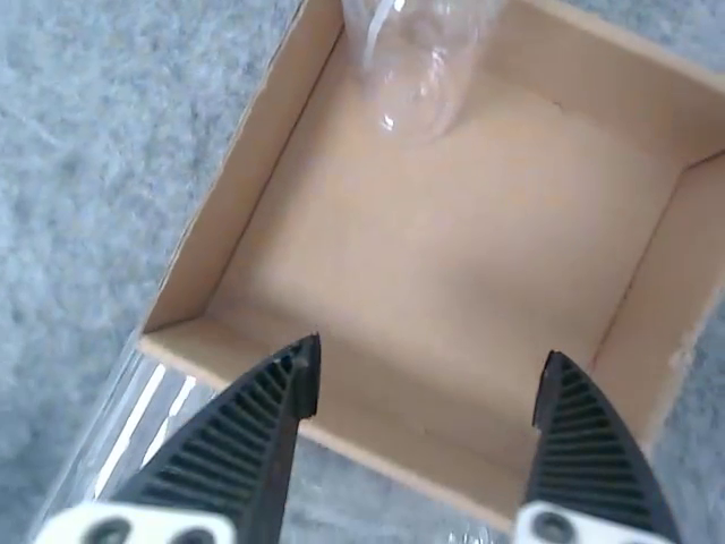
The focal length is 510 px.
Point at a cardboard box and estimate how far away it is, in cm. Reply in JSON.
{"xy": [557, 226], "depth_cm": 21.4}
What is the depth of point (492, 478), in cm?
19.3
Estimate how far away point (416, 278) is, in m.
0.216
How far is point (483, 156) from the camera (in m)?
0.220
